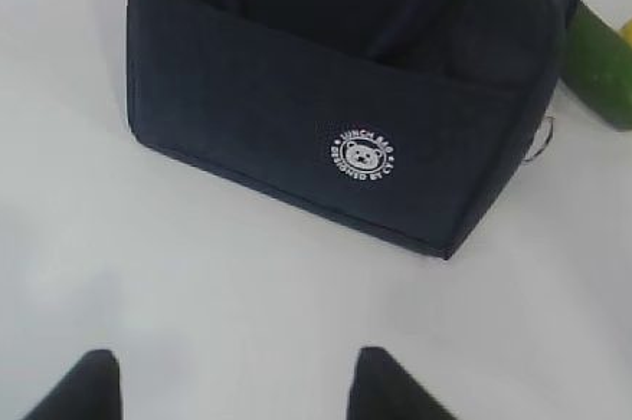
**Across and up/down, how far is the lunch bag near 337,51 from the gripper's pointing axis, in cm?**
5.2 centimetres to the right; 2.3 centimetres up

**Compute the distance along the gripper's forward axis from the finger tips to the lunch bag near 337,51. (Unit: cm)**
24.8 centimetres

